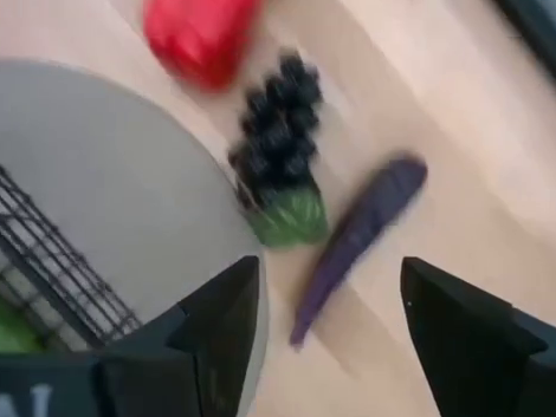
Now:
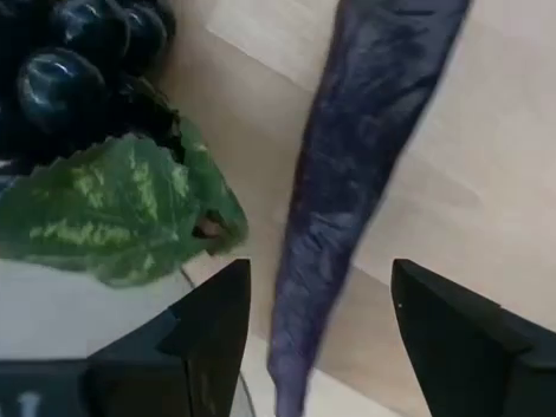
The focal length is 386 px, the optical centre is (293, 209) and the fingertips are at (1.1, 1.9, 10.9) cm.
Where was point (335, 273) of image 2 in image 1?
[344, 268]
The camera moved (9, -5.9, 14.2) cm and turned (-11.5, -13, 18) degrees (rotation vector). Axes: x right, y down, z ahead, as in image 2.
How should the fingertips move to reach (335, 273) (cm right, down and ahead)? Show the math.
Same point in image 1: (344, 268)
Lens distortion: small
Corrected for the turn = (344, 268) rotated by (11.5, 13, -18) degrees = (440, 158)
Shift in y = 158 − 273 = -115 px
Pixels from centre = 158 − 209 = -51 px
Depth = (focal length × move down − pixels from centre × move ahead) ÷ shift = (386 × (-5.9) − (-51) × 14.2) ÷ (-115) = (-2277.4 − (-724.2)) ÷ (-115) = -1553.2 ÷ (-115) = 13.5 cm
Right of the camera = (x − centre x) × depth ÷ focal length = (335 − 293) × 13.5 ÷ 386 = 1.5 cm
Down from the camera = (y − centre y) × depth ÷ focal length = (273 − 209) × 13.5 ÷ 386 = 2.2 cm
From the fingertips = (right, down, depth) − fingertips = (1.5, 2.2, 13.5) − (1.1, 1.9, 10.9) = (0.4, 0.3, 2.6) cm
Is that point where the fingertips would close? no
